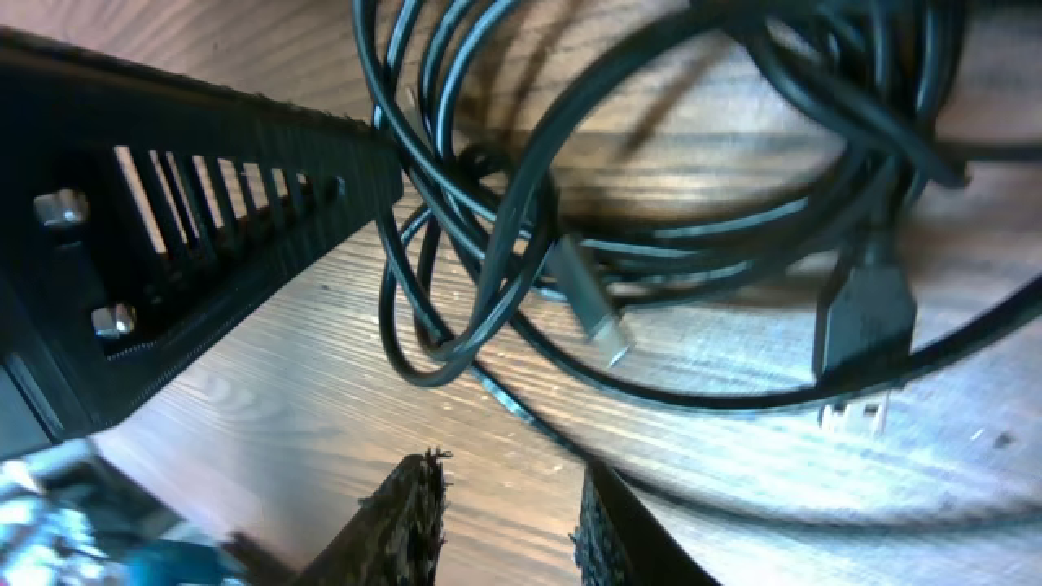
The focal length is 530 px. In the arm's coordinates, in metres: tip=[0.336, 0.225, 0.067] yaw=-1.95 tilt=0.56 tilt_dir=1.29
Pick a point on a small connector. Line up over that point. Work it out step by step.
Small connector: at (573, 271)
Going straight down, the gripper lands at: (652, 314)
Offset right in the picture ~ -0.016 m
Offset up in the picture ~ 0.016 m
Picture right, in the arm's axes = (cos(yaw), sin(yaw)) = (cos(-1.95), sin(-1.95)) = (-0.370, -0.929)
Picture up, in the arm's axes = (-sin(yaw), cos(yaw)) = (0.929, -0.370)
Move = offset right * picture right + offset up * picture up = -0.016 * (-0.370, -0.929) + 0.016 * (0.929, -0.370) = (0.021, 0.009) m
Target = tip + move = (0.336, 0.225) + (0.021, 0.009) = (0.357, 0.234) m
Length of the move = sqrt(0.021**2 + 0.009**2) = 0.023 m
Already lined up (within 0.02 m)? 0.023 >= 0.02, so no
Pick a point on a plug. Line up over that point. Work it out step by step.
Plug: at (866, 301)
Going straight down, the gripper lands at: (652, 314)
Offset right in the picture ~ 0.047 m
Offset up in the picture ~ 0.025 m
Picture right, in the arm's axes = (cos(yaw), sin(yaw)) = (cos(-1.95), sin(-1.95)) = (-0.370, -0.929)
Picture up, in the arm's axes = (-sin(yaw), cos(yaw)) = (0.929, -0.370)
Move = offset right * picture right + offset up * picture up = 0.047 * (-0.370, -0.929) + 0.025 * (0.929, -0.370) = (0.006, -0.053) m
Target = tip + move = (0.336, 0.225) + (0.006, -0.053) = (0.342, 0.172) m
Length of the move = sqrt(0.006**2 + (-0.053)**2) = 0.053 m
Already lined up (within 0.02 m)? 0.053 >= 0.02, so no
